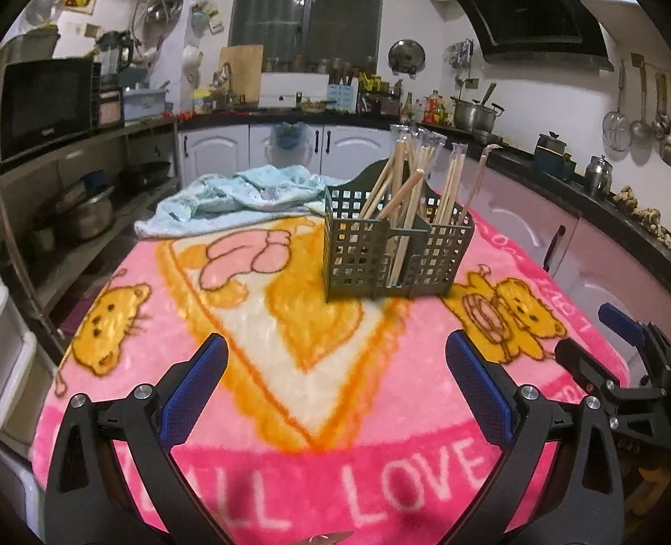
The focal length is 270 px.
**How far is point x=238, y=74 located from point x=474, y=471?
1: 1.436 m
2: 2.170 m**
2

**How far away does point x=474, y=471 sit from the point where this was shot?
1: 0.287 m
2: 0.154 m**
2

**what is distance of point x=348, y=373 to the camera
1: 0.242 m
2: 0.169 m**
1

**Depth estimate for point x=390, y=306, please.
1: 0.613 m
2: 0.327 m
3: 1.151 m**
2

